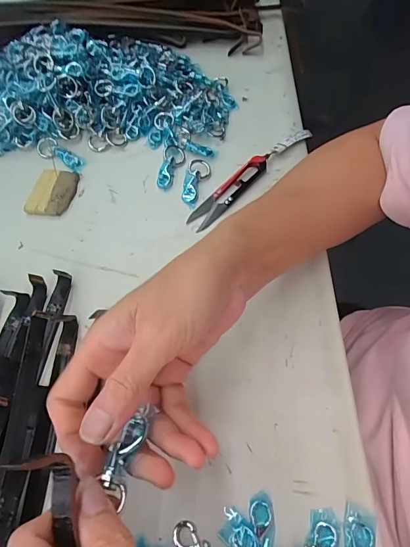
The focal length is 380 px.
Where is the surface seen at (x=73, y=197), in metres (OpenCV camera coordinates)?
(-0.129, -0.075, 0.376)

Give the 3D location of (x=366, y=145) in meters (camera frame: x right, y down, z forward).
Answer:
(0.135, -0.106, 0.318)

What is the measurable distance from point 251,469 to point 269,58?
464 millimetres

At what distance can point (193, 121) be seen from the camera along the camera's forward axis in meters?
0.413

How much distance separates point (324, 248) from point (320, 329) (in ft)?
0.218

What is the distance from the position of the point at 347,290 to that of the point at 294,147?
18.6 centimetres

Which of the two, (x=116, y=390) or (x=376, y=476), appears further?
(x=376, y=476)

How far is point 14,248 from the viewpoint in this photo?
34.9 cm

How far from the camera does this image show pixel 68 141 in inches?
16.20

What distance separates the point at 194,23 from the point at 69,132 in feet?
0.735

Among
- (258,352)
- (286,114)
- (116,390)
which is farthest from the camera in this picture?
(286,114)

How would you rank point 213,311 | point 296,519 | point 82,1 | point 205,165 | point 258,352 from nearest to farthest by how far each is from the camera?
point 213,311, point 296,519, point 258,352, point 205,165, point 82,1

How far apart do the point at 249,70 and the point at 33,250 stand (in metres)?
0.332

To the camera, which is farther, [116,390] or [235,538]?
[235,538]

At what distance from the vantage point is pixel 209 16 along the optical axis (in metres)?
0.486

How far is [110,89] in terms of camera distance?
42.3 cm

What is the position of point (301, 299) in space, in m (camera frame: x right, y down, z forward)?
(0.079, 0.021, 0.310)

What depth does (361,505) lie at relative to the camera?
0.239 metres

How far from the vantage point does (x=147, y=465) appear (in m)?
0.196

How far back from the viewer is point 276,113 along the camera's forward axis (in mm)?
427

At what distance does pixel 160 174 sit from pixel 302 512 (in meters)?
0.307

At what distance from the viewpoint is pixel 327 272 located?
0.318m

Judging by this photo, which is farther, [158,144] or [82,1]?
[82,1]
